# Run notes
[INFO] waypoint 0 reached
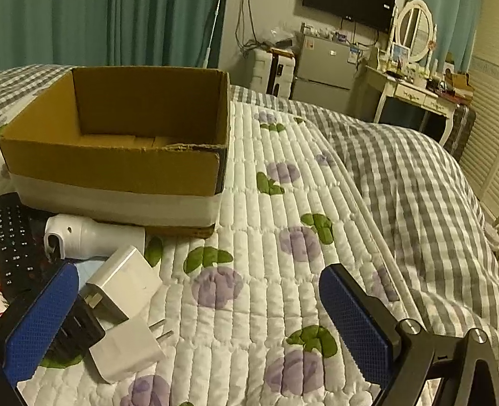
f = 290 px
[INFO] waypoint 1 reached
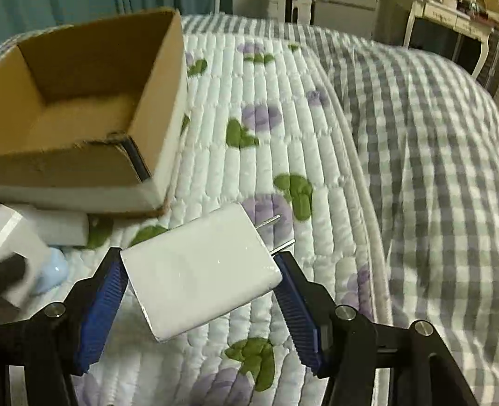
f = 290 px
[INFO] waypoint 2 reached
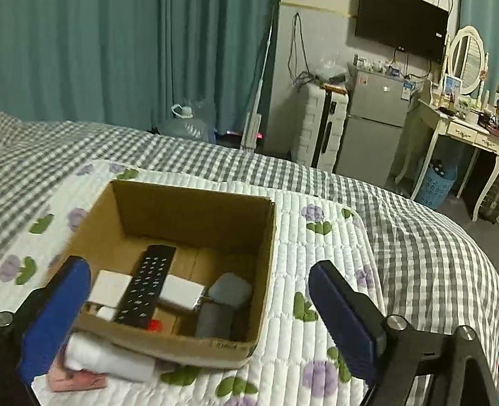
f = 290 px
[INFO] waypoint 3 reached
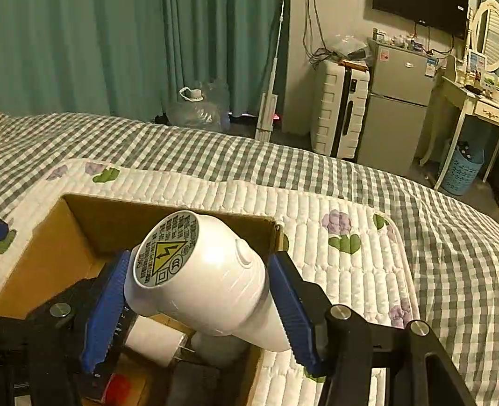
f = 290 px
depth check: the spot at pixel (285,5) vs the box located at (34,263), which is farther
Looking at the spot at pixel (285,5) and the box located at (34,263), the one further back is the spot at pixel (285,5).

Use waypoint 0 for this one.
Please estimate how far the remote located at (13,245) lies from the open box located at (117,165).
distance from the remote located at (13,245) to the open box located at (117,165) is roughly 0.135 m

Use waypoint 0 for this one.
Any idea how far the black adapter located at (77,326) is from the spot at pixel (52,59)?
The segment joining the black adapter located at (77,326) and the spot at pixel (52,59) has a length of 1.638 m.

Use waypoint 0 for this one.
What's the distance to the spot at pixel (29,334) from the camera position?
From the lens, the spot at pixel (29,334) is about 0.057 m away.

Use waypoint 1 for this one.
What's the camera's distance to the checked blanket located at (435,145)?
From the lens, the checked blanket located at (435,145) is about 0.194 m away.

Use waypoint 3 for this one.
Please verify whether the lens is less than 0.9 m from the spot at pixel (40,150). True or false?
true

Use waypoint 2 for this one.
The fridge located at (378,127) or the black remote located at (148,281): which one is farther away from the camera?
Between the fridge located at (378,127) and the black remote located at (148,281), the greater distance from the camera belongs to the fridge.

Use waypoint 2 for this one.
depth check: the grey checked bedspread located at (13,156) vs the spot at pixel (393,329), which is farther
Checking the grey checked bedspread located at (13,156) against the spot at pixel (393,329), the farther from the camera turns out to be the grey checked bedspread located at (13,156).

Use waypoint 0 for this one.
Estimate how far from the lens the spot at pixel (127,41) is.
The spot at pixel (127,41) appears at a camera distance of 1.858 m.

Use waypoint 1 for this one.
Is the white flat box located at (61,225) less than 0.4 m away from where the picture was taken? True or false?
true

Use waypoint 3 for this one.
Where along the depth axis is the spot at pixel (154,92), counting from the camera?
The camera depth at the spot at pixel (154,92) is 1.883 m.

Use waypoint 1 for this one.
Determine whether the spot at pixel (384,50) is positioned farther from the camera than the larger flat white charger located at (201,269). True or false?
true

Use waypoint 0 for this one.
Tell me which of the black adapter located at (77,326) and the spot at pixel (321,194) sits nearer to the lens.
When the black adapter located at (77,326) and the spot at pixel (321,194) are compared by distance to the camera, the closer is the black adapter located at (77,326).

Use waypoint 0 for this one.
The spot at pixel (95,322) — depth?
Seen from the camera, the spot at pixel (95,322) lies at a depth of 0.177 m.

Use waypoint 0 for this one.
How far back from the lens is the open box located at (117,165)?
The distance between the lens and the open box located at (117,165) is 0.207 m.

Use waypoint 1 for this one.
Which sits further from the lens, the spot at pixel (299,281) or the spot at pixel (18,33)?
Of the two, the spot at pixel (18,33) and the spot at pixel (299,281), the farther is the spot at pixel (18,33).

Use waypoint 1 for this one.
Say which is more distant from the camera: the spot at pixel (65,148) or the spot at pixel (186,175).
Between the spot at pixel (65,148) and the spot at pixel (186,175), the object deeper in the scene is the spot at pixel (186,175).

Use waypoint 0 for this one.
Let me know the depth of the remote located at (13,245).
The depth of the remote located at (13,245) is 0.200 m.

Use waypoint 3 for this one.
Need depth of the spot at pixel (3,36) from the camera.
In camera coordinates, the spot at pixel (3,36) has a depth of 0.638 m.

